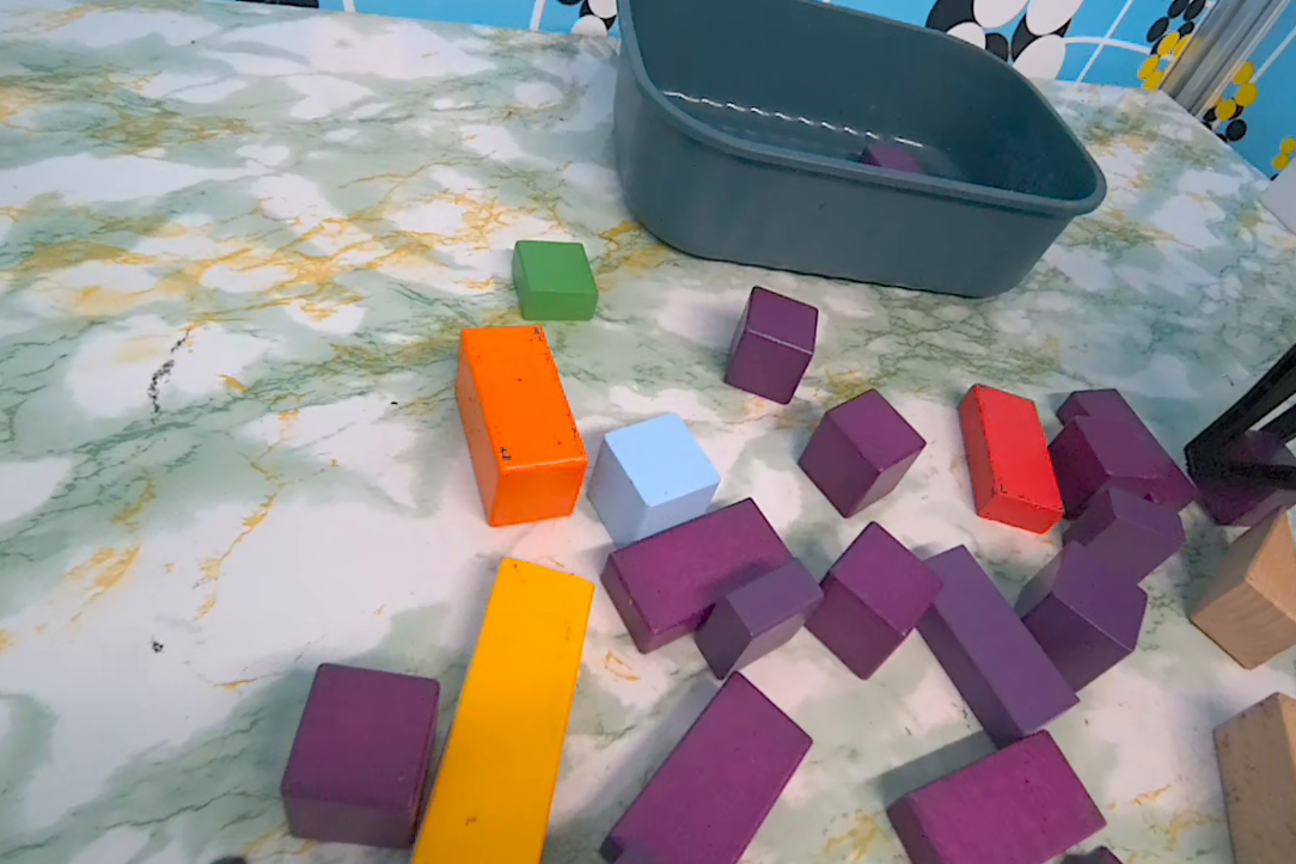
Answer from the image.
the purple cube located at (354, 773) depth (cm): 18.1
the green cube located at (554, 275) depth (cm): 33.1
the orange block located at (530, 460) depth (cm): 24.8
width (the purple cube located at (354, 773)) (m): 0.031
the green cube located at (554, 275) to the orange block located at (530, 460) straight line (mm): 108
